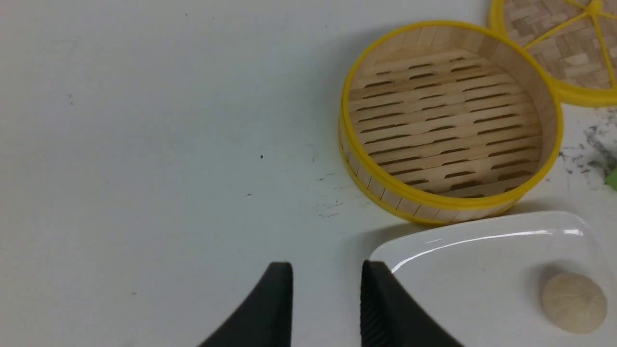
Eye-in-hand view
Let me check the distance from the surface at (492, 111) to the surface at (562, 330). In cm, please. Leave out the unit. 23.3
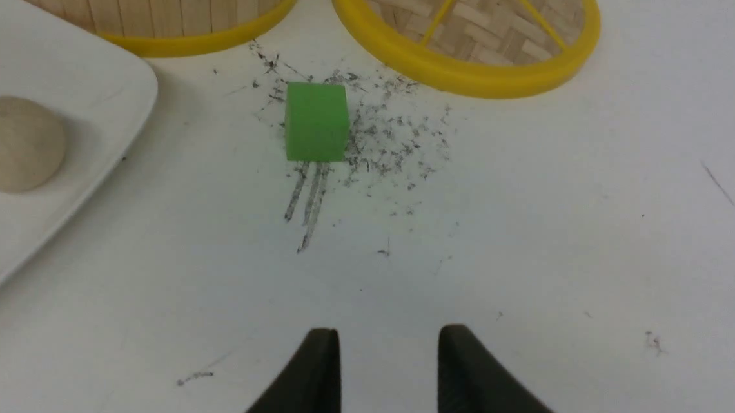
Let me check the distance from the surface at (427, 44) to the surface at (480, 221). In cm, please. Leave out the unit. 13.9
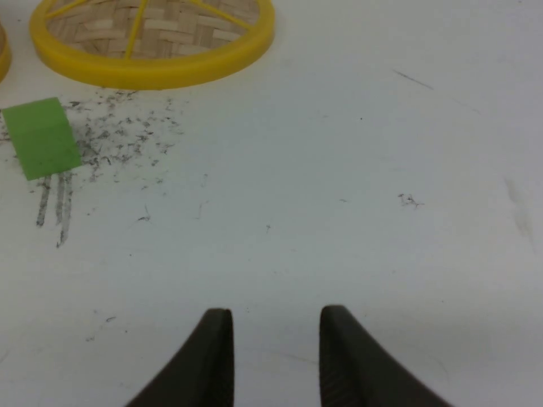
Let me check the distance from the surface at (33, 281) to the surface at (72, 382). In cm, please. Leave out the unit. 6.6
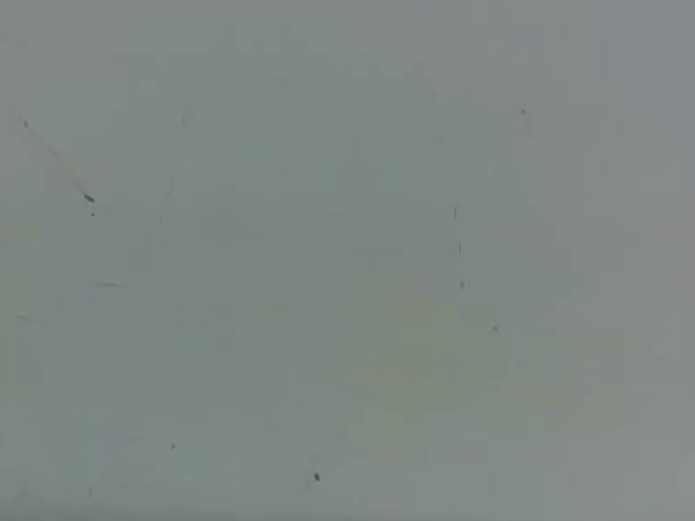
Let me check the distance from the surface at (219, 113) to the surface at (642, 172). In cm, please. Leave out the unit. 23.6
